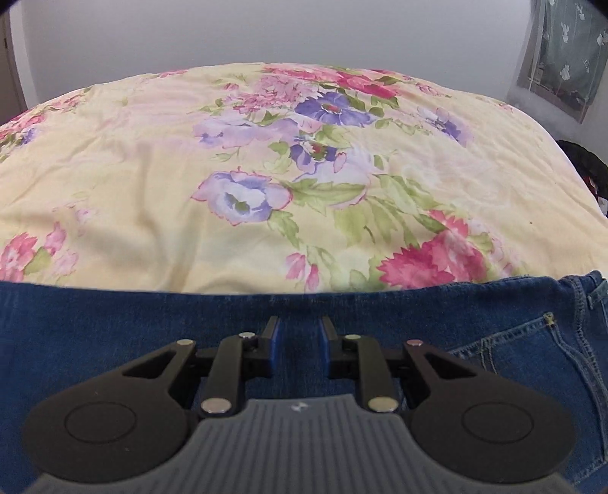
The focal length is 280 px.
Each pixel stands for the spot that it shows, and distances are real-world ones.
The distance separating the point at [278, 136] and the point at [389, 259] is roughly 18.4 centimetres.
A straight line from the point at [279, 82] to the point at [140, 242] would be 35.5 centimetres long.
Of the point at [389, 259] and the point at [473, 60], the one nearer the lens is the point at [389, 259].
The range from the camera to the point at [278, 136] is 29.2 centimetres.
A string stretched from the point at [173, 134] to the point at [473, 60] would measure 174.0 centimetres.
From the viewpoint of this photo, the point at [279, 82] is 40.4 centimetres away.
